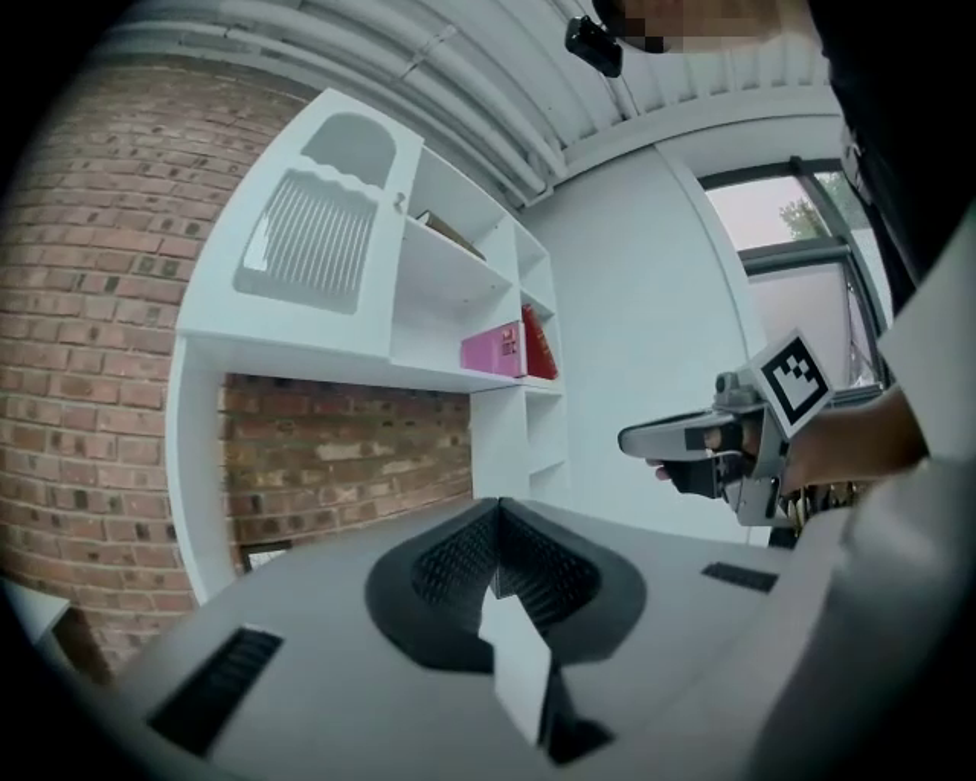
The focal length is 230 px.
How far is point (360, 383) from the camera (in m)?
0.56
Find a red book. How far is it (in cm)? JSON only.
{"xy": [532, 343], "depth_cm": 75.0}
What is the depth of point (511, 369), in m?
0.63
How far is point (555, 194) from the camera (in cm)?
128.7
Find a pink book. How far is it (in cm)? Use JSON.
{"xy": [491, 353], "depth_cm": 68.2}
